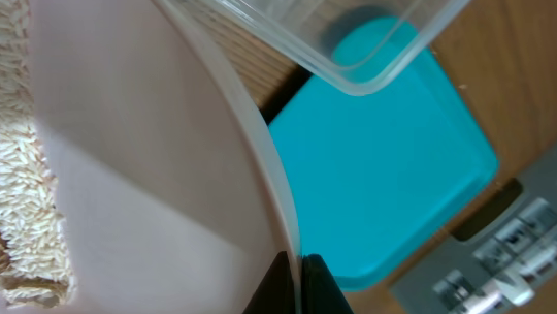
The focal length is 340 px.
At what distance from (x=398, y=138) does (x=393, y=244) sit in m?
0.25

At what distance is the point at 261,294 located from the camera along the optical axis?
0.07m

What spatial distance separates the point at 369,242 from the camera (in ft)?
1.59

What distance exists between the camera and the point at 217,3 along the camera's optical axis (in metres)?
0.19

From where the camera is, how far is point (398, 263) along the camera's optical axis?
0.56 meters

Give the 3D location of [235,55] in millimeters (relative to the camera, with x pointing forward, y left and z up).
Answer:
(218, 27, 66)

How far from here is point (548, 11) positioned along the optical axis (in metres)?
0.32

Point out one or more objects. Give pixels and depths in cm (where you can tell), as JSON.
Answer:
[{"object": "round white plate", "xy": [144, 168]}, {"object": "clear tub", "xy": [308, 13]}, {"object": "large teal tray", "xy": [391, 168], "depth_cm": 38.0}]

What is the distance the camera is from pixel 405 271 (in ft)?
2.10

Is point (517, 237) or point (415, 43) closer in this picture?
point (415, 43)

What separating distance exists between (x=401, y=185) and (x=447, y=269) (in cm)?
29.8

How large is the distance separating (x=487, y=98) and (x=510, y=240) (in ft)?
1.04

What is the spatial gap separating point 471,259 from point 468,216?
0.08m

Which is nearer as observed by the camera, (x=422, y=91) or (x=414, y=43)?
(x=414, y=43)

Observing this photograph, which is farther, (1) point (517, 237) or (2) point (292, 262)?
(1) point (517, 237)

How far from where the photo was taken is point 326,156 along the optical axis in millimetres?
319

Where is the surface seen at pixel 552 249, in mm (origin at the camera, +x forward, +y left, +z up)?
(691, -597, -202)

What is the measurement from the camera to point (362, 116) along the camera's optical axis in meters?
0.30
